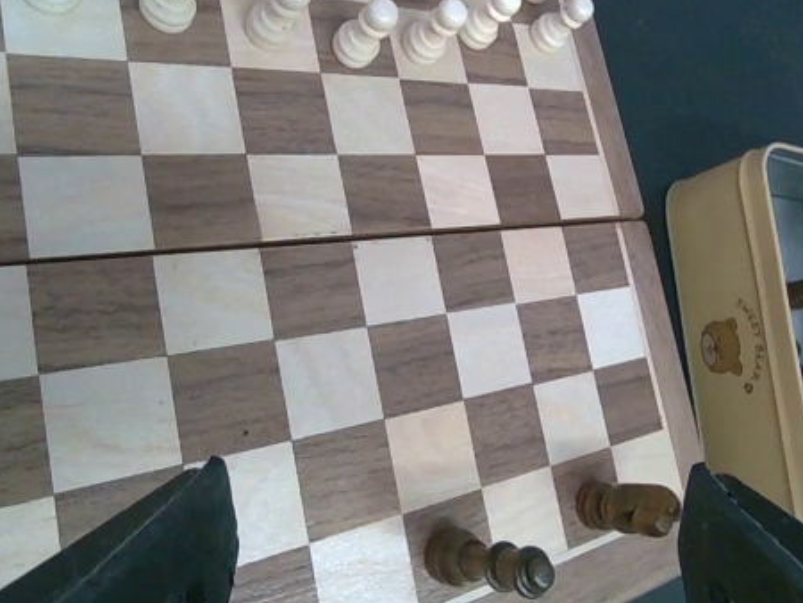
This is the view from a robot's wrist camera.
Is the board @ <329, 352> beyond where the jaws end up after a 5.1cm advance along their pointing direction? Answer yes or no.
Yes.
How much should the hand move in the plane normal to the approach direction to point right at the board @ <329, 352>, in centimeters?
4cm left / 5cm down.
